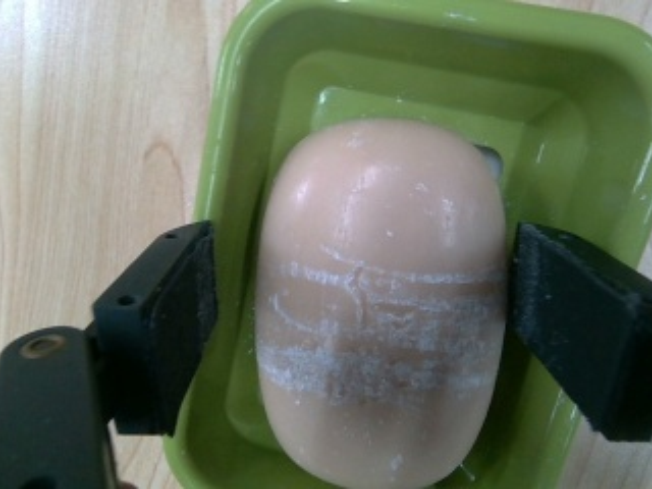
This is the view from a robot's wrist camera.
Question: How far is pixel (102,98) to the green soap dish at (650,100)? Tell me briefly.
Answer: Pixel (102,98) and the green soap dish at (650,100) sit about 5.4 in from each other.

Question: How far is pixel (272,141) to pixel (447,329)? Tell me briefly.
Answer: Pixel (272,141) and pixel (447,329) sit about 2.6 in from each other.

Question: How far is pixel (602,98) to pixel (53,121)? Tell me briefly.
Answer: Pixel (602,98) and pixel (53,121) sit about 5.9 in from each other.

